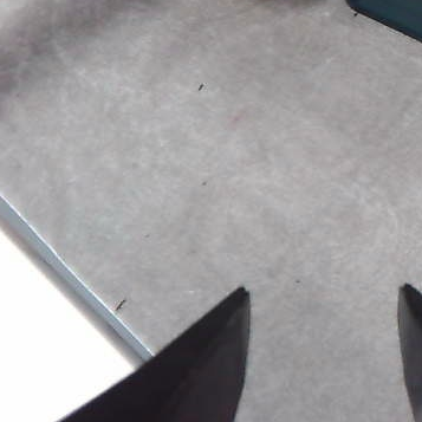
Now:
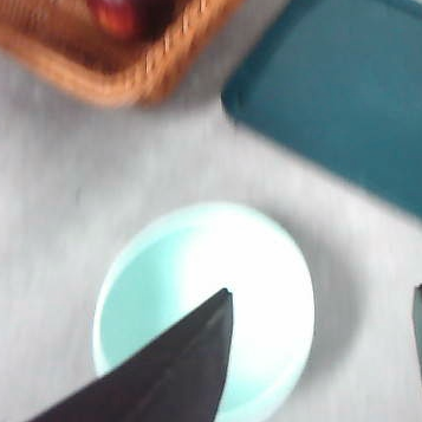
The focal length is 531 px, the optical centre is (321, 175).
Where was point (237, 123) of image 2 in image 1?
[357, 12]
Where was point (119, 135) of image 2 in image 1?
[241, 28]
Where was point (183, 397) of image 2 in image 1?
on the gripper
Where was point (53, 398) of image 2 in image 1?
[171, 271]
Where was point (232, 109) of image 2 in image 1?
out of view
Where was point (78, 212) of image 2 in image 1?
[200, 101]
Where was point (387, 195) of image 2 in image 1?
out of view
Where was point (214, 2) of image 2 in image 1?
out of view
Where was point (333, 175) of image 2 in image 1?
out of view
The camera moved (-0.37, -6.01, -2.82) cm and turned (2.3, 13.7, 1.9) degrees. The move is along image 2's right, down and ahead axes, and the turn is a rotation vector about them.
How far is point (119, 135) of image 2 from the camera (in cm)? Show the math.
In image 1: (241, 28)
Lens distortion: small
With the camera's turn undone = (241, 28) rotated by (-2.3, -13.7, -1.9) degrees = (100, 47)
Shift in y = 47 - 135 = -88 px
Pixels from centre = 47 - 175 = -128 px
Depth = (focal length * move down - pixels from centre * move ahead) / shift = (531 * (-6.01) - (-128) * (-2.82)) / (-88) = (-3191.31 - 360.96) / (-88) = -3552.27 / (-88) = 40.4 cm
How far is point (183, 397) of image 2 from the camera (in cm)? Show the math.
In image 1: it moves with the camera, so can't triangulate
Estimated depth: about 9.0 cm
